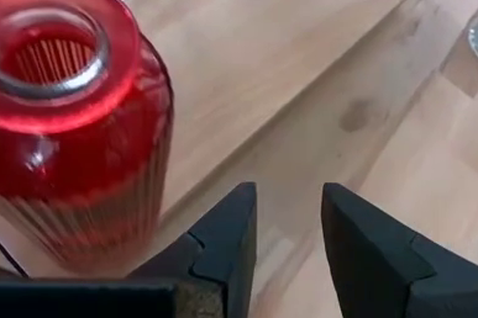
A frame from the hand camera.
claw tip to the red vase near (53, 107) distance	0.06 m.
